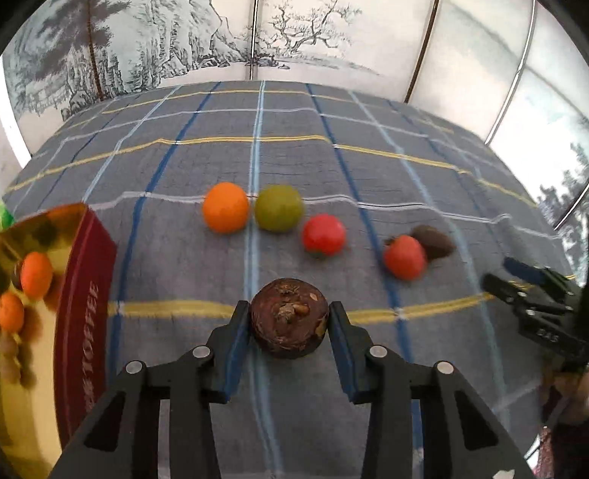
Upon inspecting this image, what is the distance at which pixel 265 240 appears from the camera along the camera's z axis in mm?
176

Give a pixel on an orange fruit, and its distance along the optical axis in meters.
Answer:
(226, 207), 0.158 meters

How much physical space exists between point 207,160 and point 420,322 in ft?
0.842

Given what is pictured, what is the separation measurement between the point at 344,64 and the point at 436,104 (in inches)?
14.01

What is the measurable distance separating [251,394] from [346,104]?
48.5cm

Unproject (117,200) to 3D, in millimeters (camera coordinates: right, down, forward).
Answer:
(-179, -41, 183)

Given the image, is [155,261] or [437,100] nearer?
[155,261]

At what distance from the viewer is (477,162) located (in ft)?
1.235

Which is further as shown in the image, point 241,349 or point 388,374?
point 241,349

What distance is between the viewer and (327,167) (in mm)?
245

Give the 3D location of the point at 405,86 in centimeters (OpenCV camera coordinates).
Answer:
(35.7, -49.4, 56.6)

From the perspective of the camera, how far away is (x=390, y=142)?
32.1 cm

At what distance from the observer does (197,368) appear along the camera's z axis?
2.49 inches

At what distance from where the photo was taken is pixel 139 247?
15.6 cm

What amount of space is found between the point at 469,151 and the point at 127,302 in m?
0.659

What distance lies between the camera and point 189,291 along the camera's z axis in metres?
0.141

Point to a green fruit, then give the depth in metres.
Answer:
(279, 208), 0.162 metres

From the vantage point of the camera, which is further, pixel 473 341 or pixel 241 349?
pixel 473 341

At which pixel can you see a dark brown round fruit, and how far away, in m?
(290, 319), 0.098 m

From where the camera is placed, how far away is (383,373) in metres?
0.061
